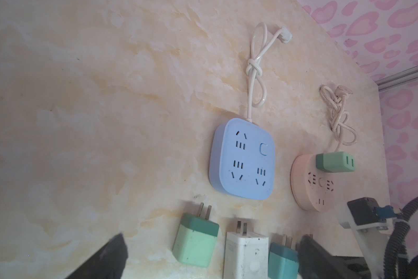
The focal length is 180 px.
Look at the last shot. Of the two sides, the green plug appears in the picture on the right.
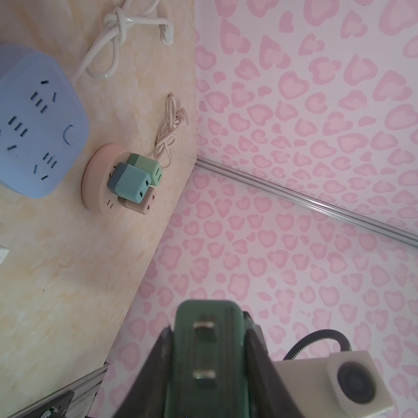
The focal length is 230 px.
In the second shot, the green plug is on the left.
